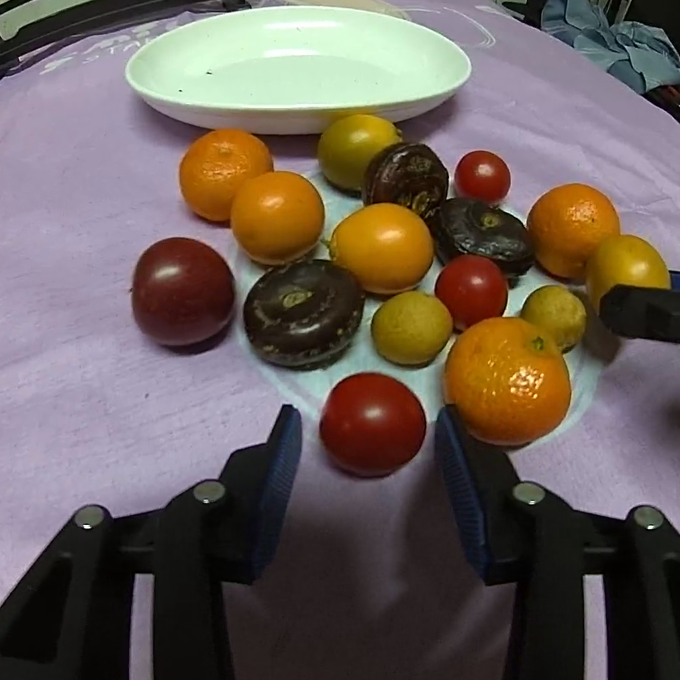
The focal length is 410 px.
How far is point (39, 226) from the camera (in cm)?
16.2
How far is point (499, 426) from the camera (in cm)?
11.4
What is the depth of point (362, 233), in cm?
14.5
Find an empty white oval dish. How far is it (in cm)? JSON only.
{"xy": [165, 78], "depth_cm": 24.6}
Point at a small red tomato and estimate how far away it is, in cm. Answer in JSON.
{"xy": [372, 423], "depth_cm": 10.6}
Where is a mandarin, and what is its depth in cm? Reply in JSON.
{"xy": [507, 380], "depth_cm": 11.3}
